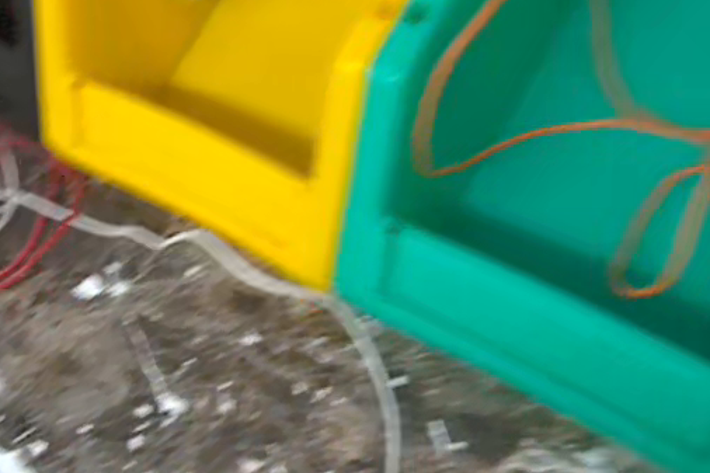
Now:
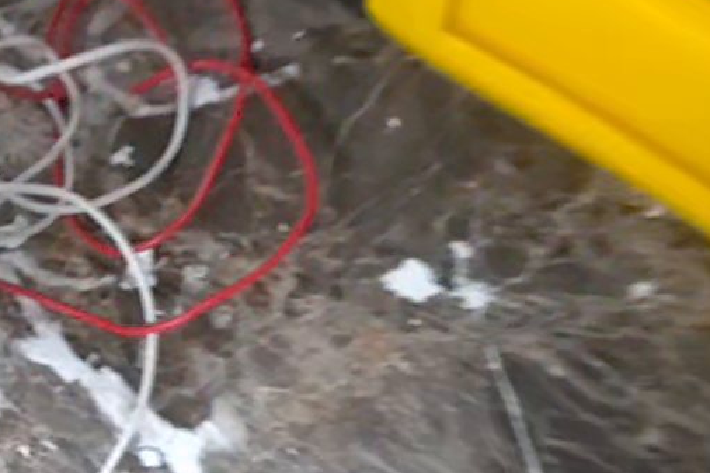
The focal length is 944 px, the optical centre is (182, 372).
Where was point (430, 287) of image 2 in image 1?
[97, 289]
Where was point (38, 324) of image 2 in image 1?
out of view
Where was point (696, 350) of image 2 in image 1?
[215, 294]
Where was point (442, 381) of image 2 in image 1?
[104, 334]
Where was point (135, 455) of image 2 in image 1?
out of view
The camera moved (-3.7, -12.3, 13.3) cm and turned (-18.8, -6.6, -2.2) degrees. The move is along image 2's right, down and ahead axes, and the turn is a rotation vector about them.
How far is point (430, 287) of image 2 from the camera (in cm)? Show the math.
Match in image 1: (97, 289)
Lens distortion: small
Corrected for the turn = (97, 289) rotated by (18.8, 6.6, 2.2) degrees = (214, -46)
Parallax in y = -46 - 287 = -333 px
Pixels from centre = -46 - 372 = -418 px
Depth = (focal length * move down - pixels from centre * move ahead) / parallax = (944 * (-12.3) - (-418) * 13.3) / (-333) = (-11611.2 - (-5559.4)) / (-333) = -6051.8 / (-333) = 18.2 cm
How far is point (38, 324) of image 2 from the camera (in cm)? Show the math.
Match in image 1: out of view, so can't triangulate
Depth ≈ 22.9 cm
